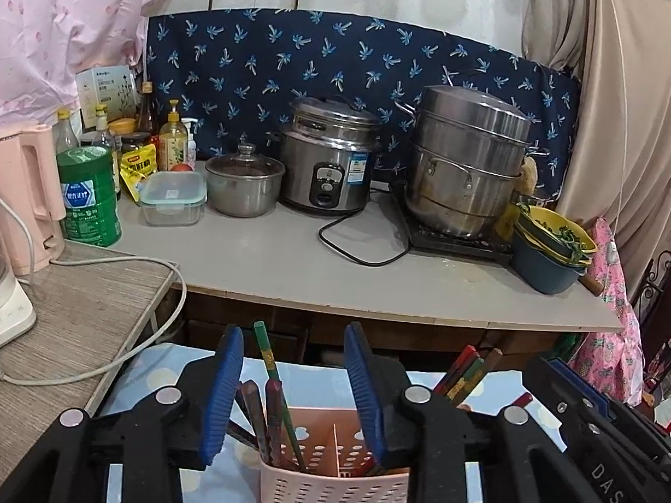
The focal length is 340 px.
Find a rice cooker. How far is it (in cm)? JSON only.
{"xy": [329, 141], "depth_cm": 71.7}
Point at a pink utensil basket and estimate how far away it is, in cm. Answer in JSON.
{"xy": [329, 494], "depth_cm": 21.7}
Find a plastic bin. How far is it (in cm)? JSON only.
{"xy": [171, 198], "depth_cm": 66.7}
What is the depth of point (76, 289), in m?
0.443
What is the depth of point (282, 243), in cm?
69.0
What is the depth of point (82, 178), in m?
0.500
